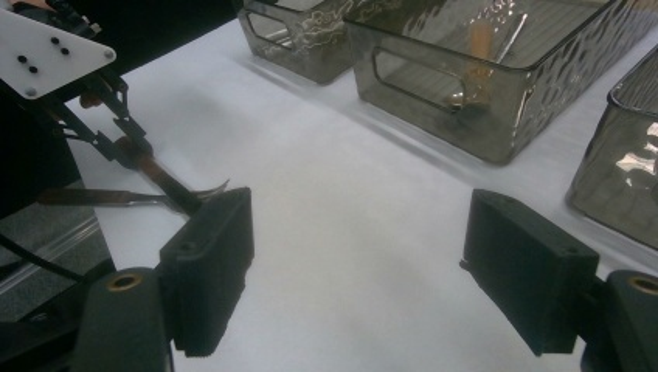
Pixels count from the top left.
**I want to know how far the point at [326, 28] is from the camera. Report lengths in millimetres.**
311 mm

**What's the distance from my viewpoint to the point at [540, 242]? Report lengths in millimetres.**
71 mm

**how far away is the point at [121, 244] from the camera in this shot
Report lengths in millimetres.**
259 mm

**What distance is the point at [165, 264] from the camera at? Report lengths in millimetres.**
65 mm

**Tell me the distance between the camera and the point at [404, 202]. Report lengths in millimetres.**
232 mm

